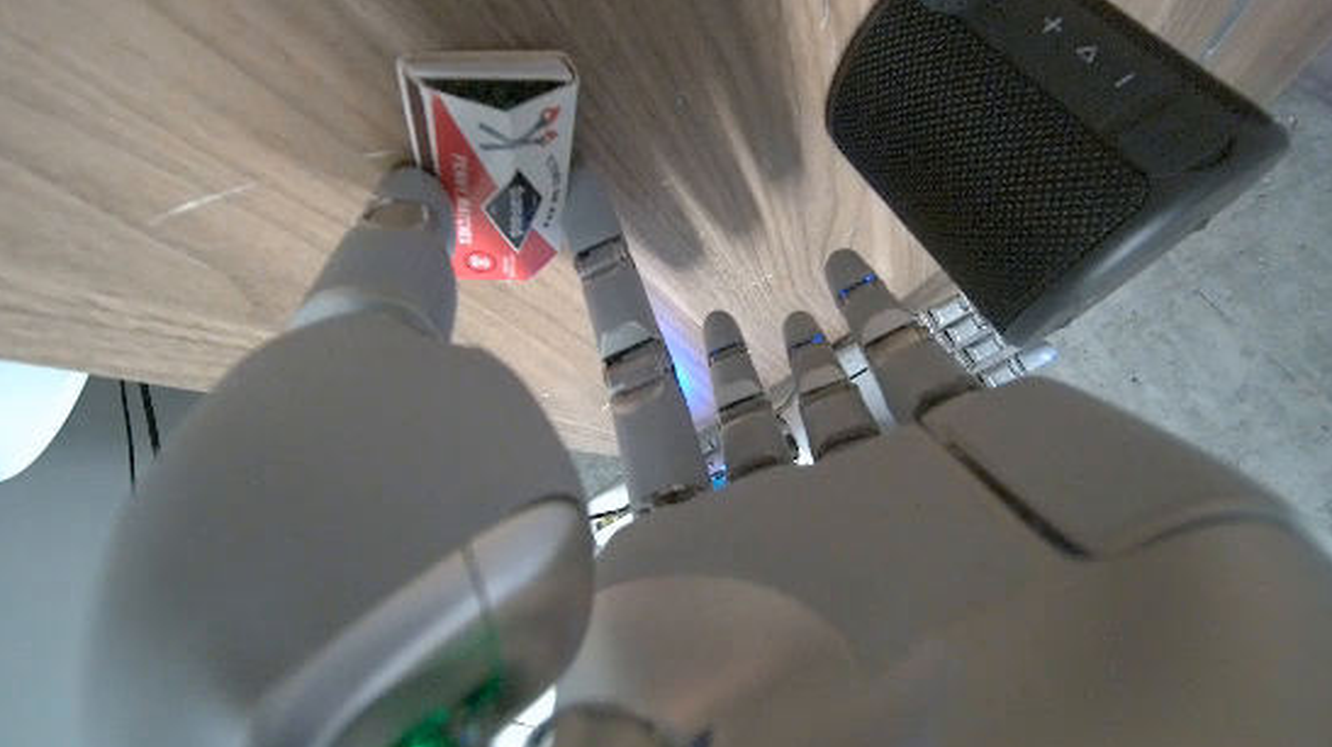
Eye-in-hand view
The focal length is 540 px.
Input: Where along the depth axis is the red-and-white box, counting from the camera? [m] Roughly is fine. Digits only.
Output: 0.11
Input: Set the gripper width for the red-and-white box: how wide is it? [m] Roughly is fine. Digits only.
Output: 0.03
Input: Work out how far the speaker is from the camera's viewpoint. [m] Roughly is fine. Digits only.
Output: 0.14
